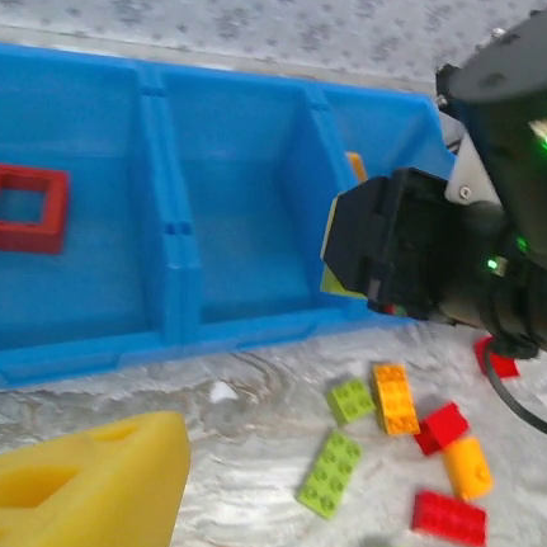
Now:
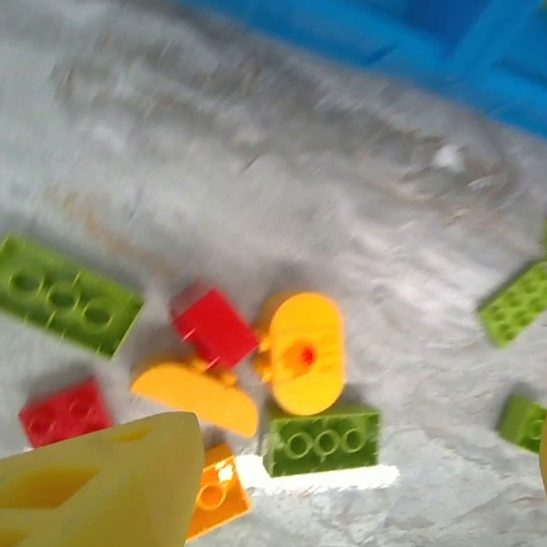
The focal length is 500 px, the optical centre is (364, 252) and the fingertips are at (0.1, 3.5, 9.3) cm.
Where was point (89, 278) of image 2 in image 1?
out of view
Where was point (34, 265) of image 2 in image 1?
out of view
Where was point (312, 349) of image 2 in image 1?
out of view
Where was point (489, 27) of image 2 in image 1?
[176, 310]
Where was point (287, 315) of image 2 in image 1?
out of view
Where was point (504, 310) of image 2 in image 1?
[317, 485]
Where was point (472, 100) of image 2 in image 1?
[209, 349]
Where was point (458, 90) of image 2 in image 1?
[194, 348]
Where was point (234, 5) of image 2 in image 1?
out of view
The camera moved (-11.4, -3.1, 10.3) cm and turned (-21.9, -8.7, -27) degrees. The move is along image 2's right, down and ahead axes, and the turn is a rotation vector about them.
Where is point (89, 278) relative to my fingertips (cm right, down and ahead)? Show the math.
Match in image 1: out of view, so can't triangulate
Depth by eye ≈ 22.6 cm
Right of the camera = (x - centre x) * depth / focal length = (89 - 364) * 22.6 / 500 = -12.4 cm
Down from the camera = (y - centre y) * depth / focal length = (278 - 252) * 22.6 / 500 = 1.2 cm
From the fingertips = (right, down, depth) - fingertips = (-12.4, 1.2, 22.6) - (0.1, 3.5, 9.3) = (-12.5, -2.3, 13.3) cm
Between the fingers? no
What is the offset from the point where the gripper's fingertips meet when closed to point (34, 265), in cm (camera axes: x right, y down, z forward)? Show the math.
Match in image 1: out of view, so can't triangulate
Depth by eye ≈ 21.6 cm
Right of the camera = (x - centre x) * depth / focal length = (34 - 364) * 21.6 / 500 = -14.3 cm
Down from the camera = (y - centre y) * depth / focal length = (265 - 252) * 21.6 / 500 = 0.6 cm
From the fingertips = (right, down, depth) - fingertips = (-14.3, 0.6, 21.6) - (0.1, 3.5, 9.3) = (-14.4, -2.9, 12.3) cm
Between the fingers? no
